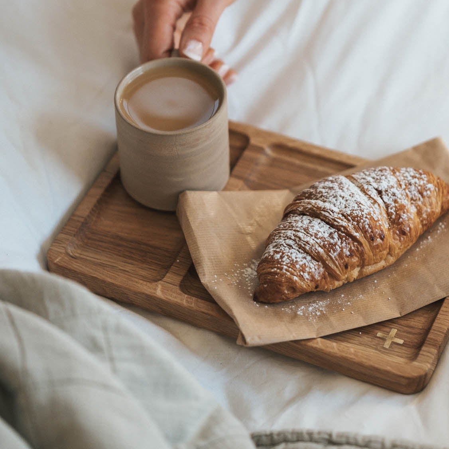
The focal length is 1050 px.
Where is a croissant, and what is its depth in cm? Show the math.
Location: (349, 229)
Edge pixels: (259, 277), (441, 180)
Apparent span = √((441 - 259)² + (277 - 180)²) = 206 px
Real span ≈ 14.7 cm
Depth = focal length · real span / apparent span = 1050 · 14.7 / 206 = 74.9 cm
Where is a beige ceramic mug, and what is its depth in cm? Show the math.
Location: (172, 149)
Edge pixels: (159, 208), (189, 60)
Apparent span = √((189 - 159)² + (208 - 60)²) = 151 px
Real span ≈ 11.3 cm
Depth = focal length · real span / apparent span = 1050 · 11.3 / 151 = 78.6 cm
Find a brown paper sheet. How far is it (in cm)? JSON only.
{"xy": [357, 301], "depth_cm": 74.2}
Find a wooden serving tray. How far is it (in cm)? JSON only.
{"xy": [176, 288], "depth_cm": 75.2}
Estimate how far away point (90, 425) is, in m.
0.571
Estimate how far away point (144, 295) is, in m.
0.750
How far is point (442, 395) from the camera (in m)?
0.700
